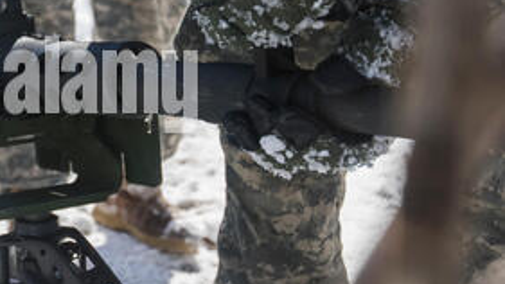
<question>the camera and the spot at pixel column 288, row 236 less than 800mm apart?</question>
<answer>No</answer>
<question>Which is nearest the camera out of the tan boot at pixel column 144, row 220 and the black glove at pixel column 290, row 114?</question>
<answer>The black glove is closer to the camera.</answer>
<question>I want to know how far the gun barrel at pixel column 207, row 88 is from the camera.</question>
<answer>It's 163.5cm away.</answer>
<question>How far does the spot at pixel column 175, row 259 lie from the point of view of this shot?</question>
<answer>About 291.6cm.</answer>
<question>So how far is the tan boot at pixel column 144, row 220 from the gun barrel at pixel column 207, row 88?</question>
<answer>~140.5cm</answer>
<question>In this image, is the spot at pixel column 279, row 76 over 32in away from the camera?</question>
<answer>Yes</answer>
